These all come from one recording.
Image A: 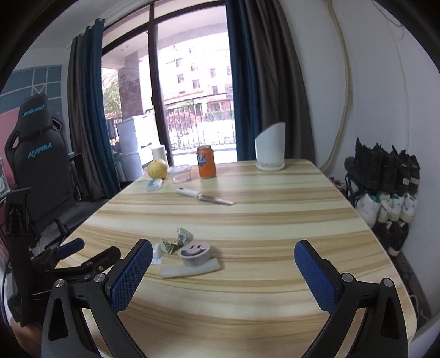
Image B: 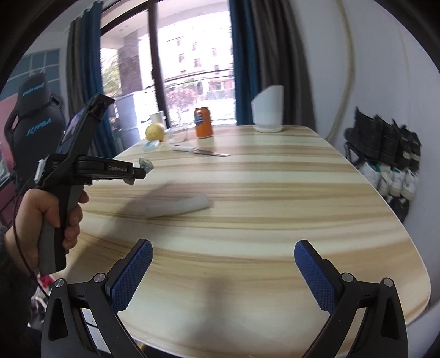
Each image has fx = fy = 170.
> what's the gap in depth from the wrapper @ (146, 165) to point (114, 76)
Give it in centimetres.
110.3cm more distance.
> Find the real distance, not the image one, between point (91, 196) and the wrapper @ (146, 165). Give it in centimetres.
I'd say 20.5cm.
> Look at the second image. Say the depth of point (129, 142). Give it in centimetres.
Somewhere near 200.3cm.
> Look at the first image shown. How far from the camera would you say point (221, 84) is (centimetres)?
About 144.9cm.
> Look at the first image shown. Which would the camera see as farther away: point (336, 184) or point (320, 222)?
That would be point (336, 184).
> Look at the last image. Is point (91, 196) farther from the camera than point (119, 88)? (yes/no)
no
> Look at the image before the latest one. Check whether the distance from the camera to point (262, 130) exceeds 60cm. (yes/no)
yes
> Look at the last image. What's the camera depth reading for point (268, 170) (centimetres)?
Around 32.8cm.
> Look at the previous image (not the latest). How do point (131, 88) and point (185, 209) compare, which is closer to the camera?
Point (185, 209), it seems.
